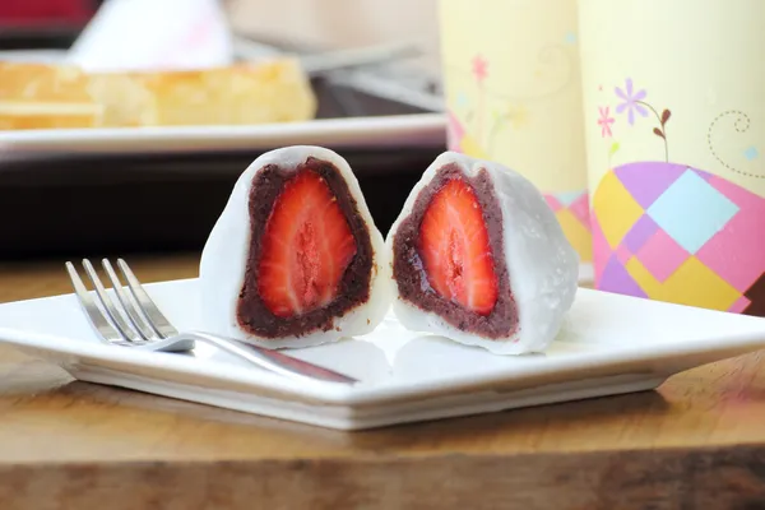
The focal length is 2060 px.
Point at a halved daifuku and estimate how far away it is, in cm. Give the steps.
Pixel: (481, 259)
Edge pixels: (422, 177), (545, 348)
Apparent size = sqrt((545 - 422)**2 + (348 - 177)**2) = 211 px
Physical size ~ 5.5 cm
Distance from the camera = focal length * physical size / apparent size = 2060 * 5.5 / 211 = 53.7 cm
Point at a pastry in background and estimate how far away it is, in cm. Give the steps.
Pixel: (207, 94)
Edge pixels: (97, 100), (311, 92)
Apparent size = sqrt((311 - 97)**2 + (100 - 92)**2) = 214 px
Physical size ~ 8.8 cm
Distance from the camera = focal length * physical size / apparent size = 2060 * 8.8 / 214 = 84.7 cm
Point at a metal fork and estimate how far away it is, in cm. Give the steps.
Pixel: (163, 333)
Edge pixels: (74, 290), (357, 381)
Apparent size = sqrt((357 - 74)**2 + (381 - 290)**2) = 297 px
Physical size ~ 8.0 cm
Distance from the camera = focal length * physical size / apparent size = 2060 * 8.0 / 297 = 55.5 cm
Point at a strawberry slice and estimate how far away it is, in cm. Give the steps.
Pixel: (304, 247)
Edge pixels: (291, 316), (316, 174)
Apparent size = sqrt((316 - 291)**2 + (316 - 174)**2) = 144 px
Physical size ~ 4.0 cm
Distance from the camera = focal length * physical size / apparent size = 2060 * 4.0 / 144 = 57.2 cm
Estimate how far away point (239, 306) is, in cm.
54.6
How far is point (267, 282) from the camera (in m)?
0.55
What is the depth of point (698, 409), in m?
0.49
